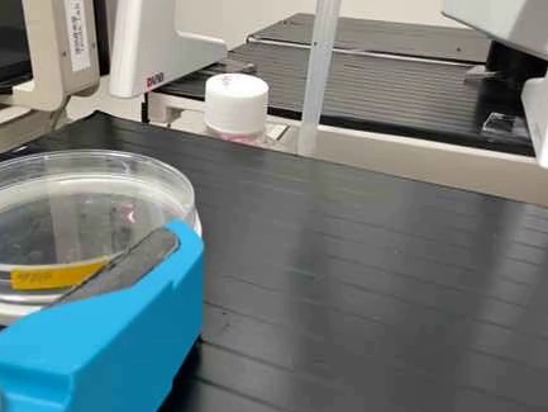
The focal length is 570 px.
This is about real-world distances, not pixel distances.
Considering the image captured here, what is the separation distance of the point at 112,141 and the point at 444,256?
0.185 m

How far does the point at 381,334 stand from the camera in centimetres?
17.6

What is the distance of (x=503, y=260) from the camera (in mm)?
218

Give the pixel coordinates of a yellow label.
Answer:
[58, 274]

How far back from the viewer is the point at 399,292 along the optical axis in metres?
0.195

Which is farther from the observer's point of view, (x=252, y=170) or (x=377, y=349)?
(x=252, y=170)

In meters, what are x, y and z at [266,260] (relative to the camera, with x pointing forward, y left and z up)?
(0.208, 0.003, -0.020)

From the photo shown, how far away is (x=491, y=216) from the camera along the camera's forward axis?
25.1 centimetres

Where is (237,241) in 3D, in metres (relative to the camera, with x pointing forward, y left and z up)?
(0.219, 0.014, -0.014)

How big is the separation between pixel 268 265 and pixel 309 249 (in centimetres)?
2.0

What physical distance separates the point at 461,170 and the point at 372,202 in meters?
0.146

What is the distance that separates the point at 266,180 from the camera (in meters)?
0.268

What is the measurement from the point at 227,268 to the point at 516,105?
0.339 metres

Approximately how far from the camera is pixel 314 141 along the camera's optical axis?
14.66 inches

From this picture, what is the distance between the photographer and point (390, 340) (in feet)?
0.570

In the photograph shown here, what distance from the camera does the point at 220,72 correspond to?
18.70 inches
